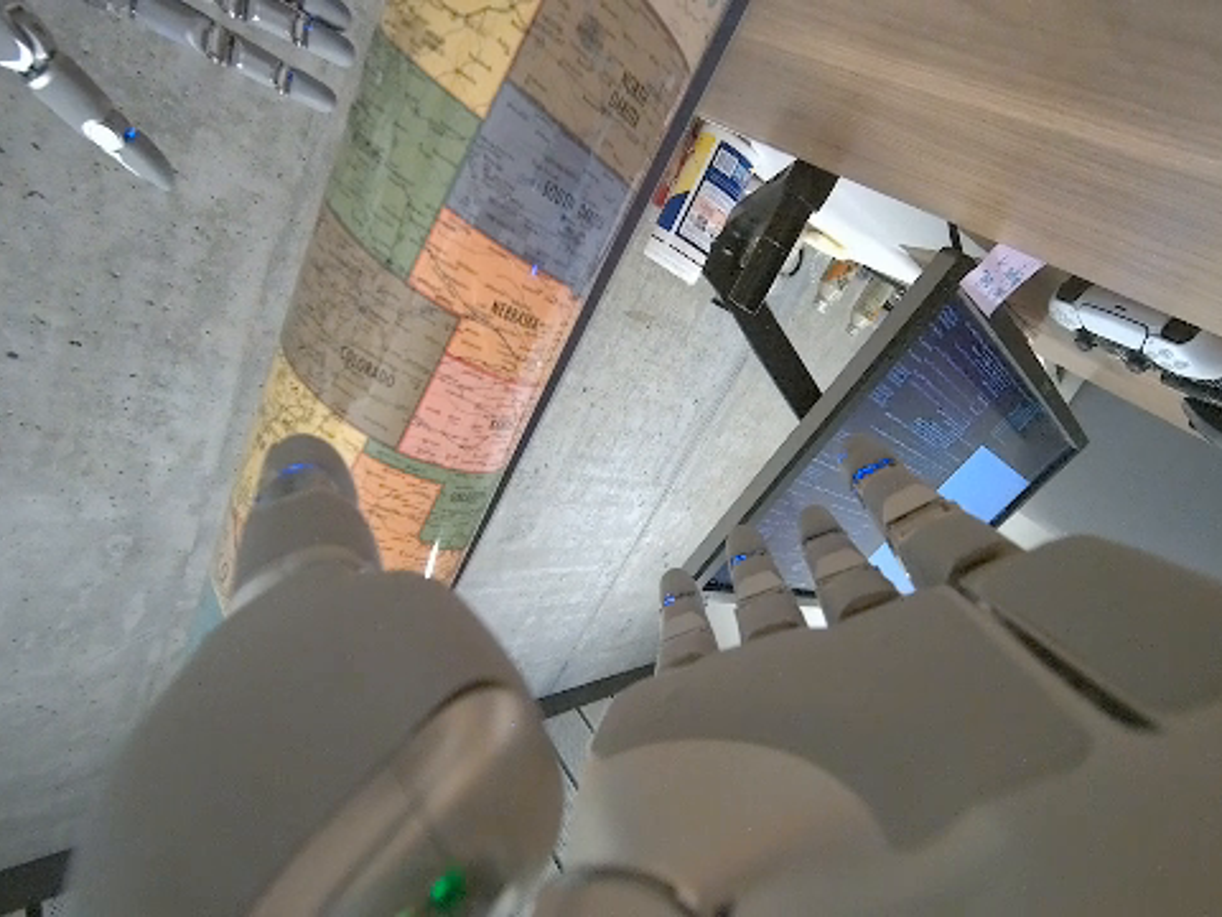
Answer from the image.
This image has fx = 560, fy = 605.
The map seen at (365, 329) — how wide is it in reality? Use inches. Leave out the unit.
2.5
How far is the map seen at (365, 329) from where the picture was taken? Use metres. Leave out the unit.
0.220
